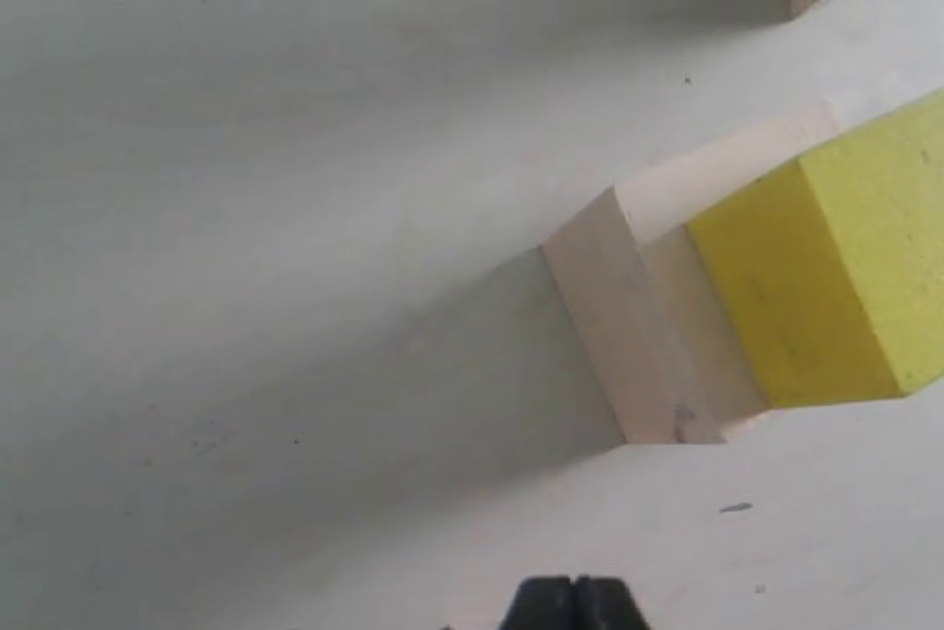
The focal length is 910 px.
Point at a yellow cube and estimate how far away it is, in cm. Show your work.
Pixel: (891, 254)
Edge pixels: (835, 139), (943, 372)
Apparent size = √((943 - 835)² + (372 - 139)²) = 257 px
True size ≈ 5.8 cm
Depth = focal length · true size / apparent size = 910 · 5.8 / 257 = 20.5 cm
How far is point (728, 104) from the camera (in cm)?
35.3
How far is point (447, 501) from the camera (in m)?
0.314
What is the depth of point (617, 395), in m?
0.323
